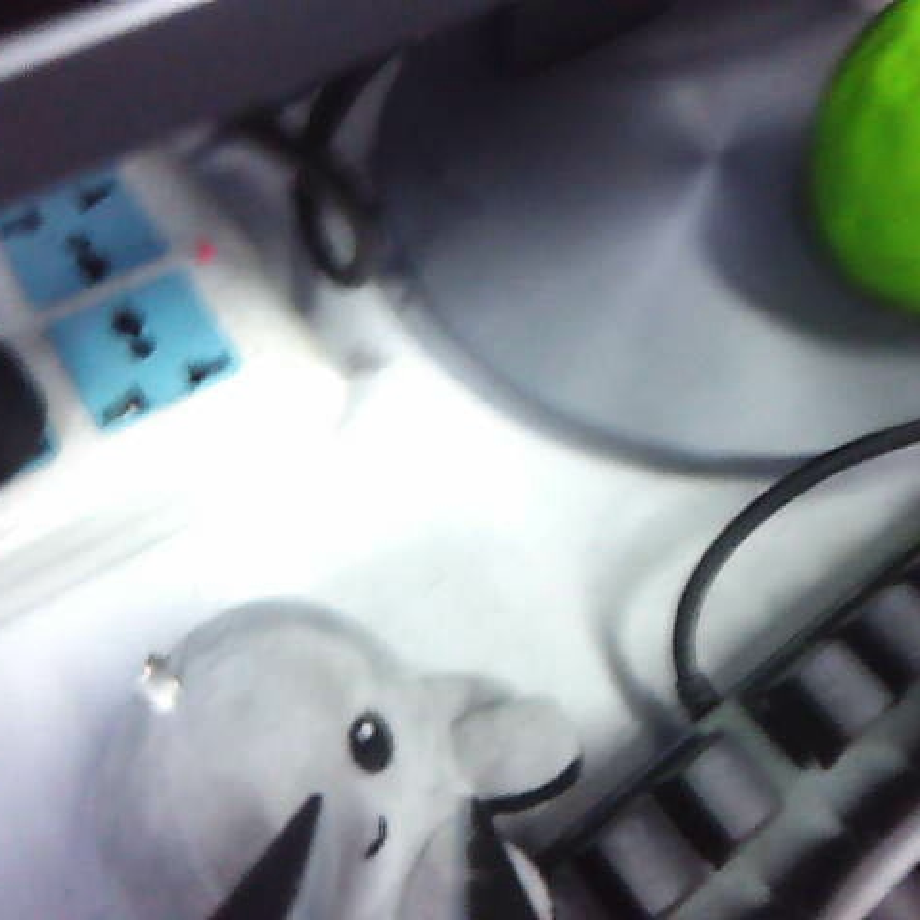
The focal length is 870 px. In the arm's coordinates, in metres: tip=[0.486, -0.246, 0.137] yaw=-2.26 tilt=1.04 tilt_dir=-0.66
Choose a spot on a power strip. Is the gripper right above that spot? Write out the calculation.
Power strip: pixel (62, 347)
Where the gripper would land: (426, 859)
Offset right in the image: about -0.089 m
Offset up in the image: about 0.106 m
Image right, in the arm's axes = (cos(yaw), sin(yaw)) = (cos(-2.26), sin(-2.26)) = (-0.636, -0.772)
Image up, in the arm's axes = (-sin(yaw), cos(yaw)) = (0.772, -0.636)
Move = offset right * image right + offset up * image up = -0.089 * (-0.636, -0.772) + 0.106 * (0.772, -0.636) = (0.138, 0.001) m
Target = tip + move = (0.486, -0.246) + (0.138, 0.001) = (0.624, -0.245) m
Distance to move = sqrt(0.138^2 + 0.001^2) = 0.138 m
Lined up (within 0.02 m)? 0.138 >= 0.02, so no
